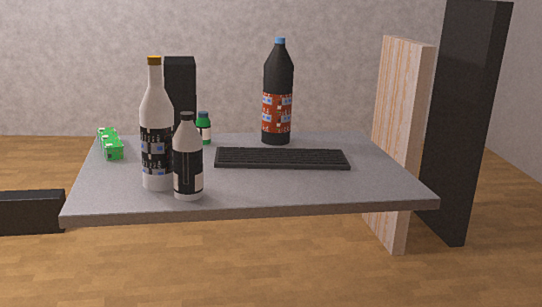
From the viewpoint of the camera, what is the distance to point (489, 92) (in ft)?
7.79

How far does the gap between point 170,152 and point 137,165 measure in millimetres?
199

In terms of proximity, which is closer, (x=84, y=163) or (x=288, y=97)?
(x=84, y=163)

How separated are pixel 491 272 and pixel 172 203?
78.95 inches

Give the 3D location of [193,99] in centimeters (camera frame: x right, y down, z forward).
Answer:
(-45.9, -32.0, 282.7)

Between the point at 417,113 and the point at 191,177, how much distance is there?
1548 mm

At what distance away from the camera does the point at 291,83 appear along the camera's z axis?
1.38 metres

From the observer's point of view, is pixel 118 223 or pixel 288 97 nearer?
pixel 118 223

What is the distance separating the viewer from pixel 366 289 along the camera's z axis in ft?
7.46

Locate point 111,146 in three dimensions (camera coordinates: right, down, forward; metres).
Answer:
(-0.420, -0.018, 1.254)

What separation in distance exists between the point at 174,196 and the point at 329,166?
0.42 metres

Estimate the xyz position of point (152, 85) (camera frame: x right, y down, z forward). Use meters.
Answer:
(-0.256, -0.147, 1.030)

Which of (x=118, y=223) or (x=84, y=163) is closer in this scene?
(x=118, y=223)

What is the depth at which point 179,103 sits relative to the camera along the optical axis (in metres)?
2.82

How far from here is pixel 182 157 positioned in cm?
101.8

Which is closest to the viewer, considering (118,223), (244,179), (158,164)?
(118,223)

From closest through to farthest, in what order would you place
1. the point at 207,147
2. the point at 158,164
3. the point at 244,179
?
the point at 158,164
the point at 244,179
the point at 207,147

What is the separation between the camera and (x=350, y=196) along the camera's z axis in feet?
3.63

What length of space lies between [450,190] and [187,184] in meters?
1.99

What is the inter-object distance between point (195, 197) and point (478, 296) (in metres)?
1.75

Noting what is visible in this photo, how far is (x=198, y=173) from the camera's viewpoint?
41.09 inches

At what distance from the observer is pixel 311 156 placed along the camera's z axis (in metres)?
1.30

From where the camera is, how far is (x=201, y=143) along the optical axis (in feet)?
3.38
